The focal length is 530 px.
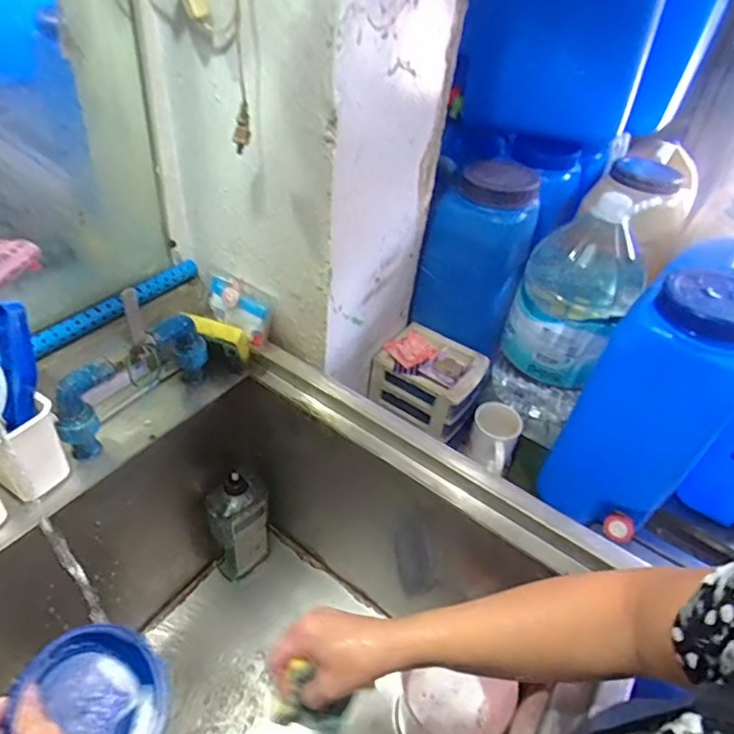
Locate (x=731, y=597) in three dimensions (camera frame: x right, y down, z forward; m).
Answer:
(0.206, 0.130, 0.300)

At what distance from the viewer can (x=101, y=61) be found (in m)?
0.712

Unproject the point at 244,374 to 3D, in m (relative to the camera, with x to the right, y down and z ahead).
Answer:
(-0.179, 0.012, 0.774)

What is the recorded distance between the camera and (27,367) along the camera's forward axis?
53.8 cm

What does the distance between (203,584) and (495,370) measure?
72.3cm

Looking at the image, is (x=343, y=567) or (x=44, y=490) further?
(x=343, y=567)

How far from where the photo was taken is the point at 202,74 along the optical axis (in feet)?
1.989

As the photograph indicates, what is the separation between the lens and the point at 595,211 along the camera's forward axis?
2.761 ft

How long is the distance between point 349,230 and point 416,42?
21.9 cm

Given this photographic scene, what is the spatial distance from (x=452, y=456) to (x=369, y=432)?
0.115 meters

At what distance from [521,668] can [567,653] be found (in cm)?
3.9

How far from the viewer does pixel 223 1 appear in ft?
1.739

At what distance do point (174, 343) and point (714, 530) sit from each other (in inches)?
37.21

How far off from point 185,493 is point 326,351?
1.135 feet

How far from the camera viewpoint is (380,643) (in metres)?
0.445

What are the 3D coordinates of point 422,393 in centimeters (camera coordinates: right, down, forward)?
(9.5, 4.5, 91.3)

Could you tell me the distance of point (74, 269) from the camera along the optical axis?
2.176ft

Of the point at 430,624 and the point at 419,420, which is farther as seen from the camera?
the point at 419,420

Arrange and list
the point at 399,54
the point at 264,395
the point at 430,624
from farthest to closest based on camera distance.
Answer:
the point at 264,395 → the point at 399,54 → the point at 430,624

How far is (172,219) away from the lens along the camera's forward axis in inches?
30.41

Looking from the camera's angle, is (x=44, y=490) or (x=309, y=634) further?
(x=44, y=490)

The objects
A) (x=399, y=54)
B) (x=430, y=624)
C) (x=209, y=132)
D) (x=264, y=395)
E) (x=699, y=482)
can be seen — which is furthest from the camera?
(x=699, y=482)

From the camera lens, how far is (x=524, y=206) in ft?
2.750
